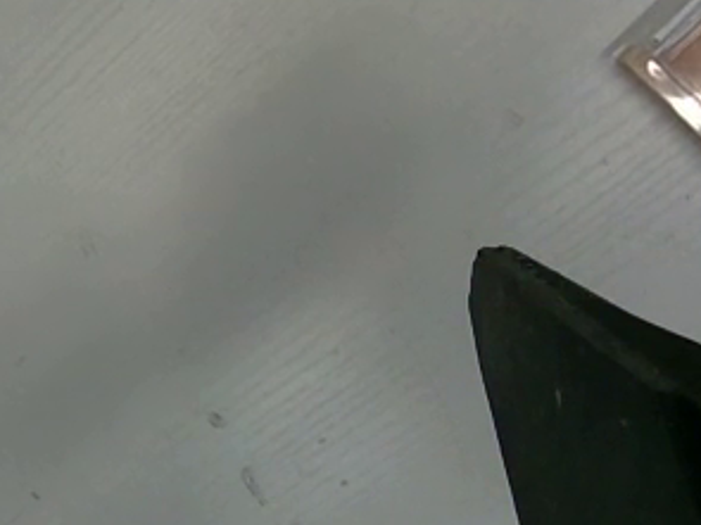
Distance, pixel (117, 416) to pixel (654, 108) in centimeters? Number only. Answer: 17.0
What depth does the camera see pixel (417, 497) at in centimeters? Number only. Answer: 27.3
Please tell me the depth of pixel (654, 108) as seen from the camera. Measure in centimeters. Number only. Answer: 24.5
